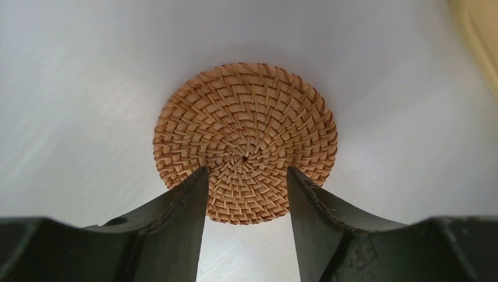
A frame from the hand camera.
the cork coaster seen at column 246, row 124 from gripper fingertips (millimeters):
29
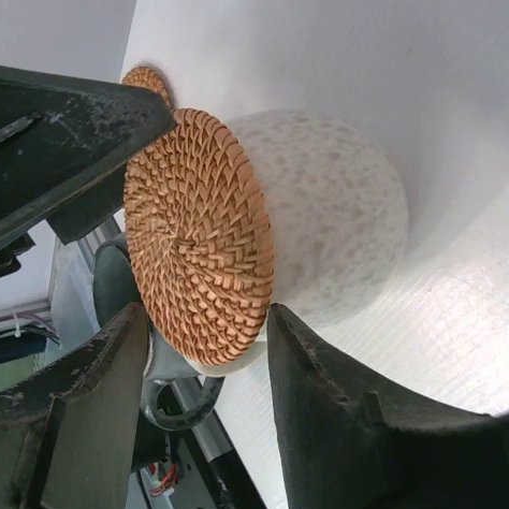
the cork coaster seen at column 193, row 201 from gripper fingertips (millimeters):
40
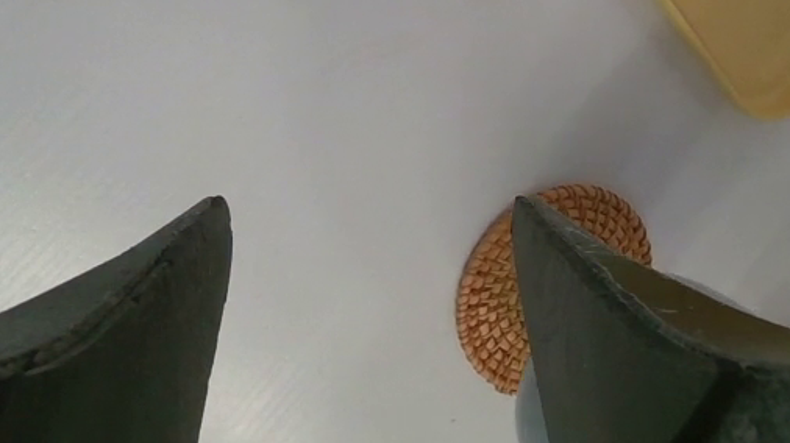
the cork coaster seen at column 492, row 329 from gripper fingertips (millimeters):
185
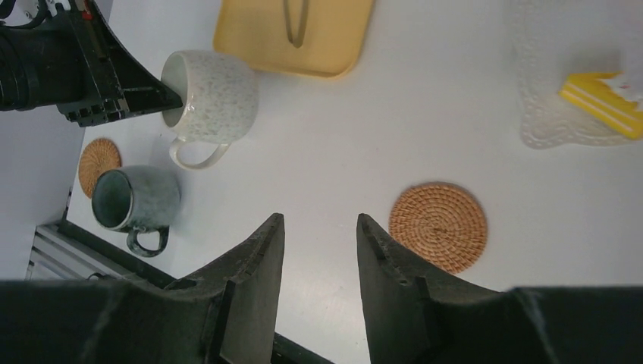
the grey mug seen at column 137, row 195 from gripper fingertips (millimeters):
354
